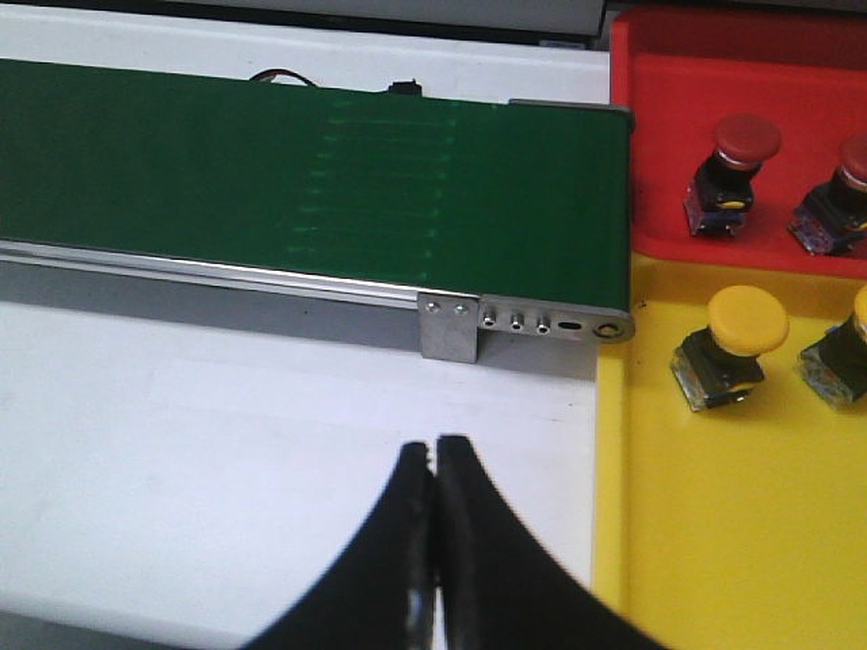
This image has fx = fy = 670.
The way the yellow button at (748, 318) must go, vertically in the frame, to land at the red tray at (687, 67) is up.
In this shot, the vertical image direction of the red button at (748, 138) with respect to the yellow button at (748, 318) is up.
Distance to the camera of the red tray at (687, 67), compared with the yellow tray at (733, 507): farther.
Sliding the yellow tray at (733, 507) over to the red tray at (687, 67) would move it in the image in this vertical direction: up.
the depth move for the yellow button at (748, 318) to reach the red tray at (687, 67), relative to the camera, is farther
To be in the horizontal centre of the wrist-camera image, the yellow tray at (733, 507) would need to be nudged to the left.
